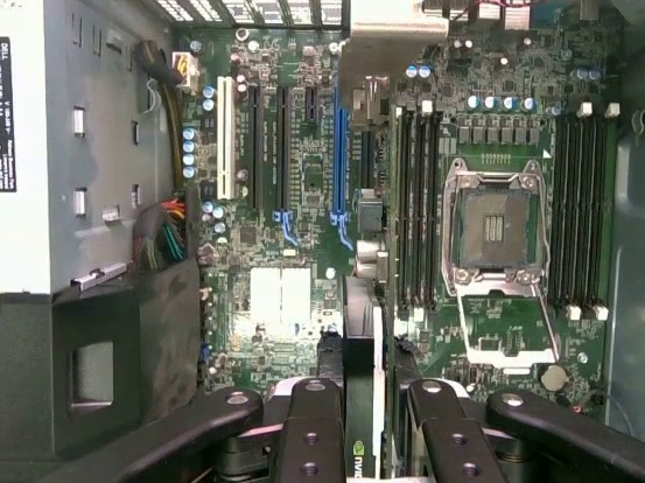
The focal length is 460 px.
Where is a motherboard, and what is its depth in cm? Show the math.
Location: (477, 188)
Opposite edges: (200, 191), (610, 207)
Apparent size = √((610 - 200)² + (207 - 191)²) = 410 px
Actual size ≈ 30.5 cm
Depth = focal length · actual size / apparent size = 460 · 30.5 / 410 = 34.2 cm
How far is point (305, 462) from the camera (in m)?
0.075
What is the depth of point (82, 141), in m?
0.220
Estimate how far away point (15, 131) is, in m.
0.191
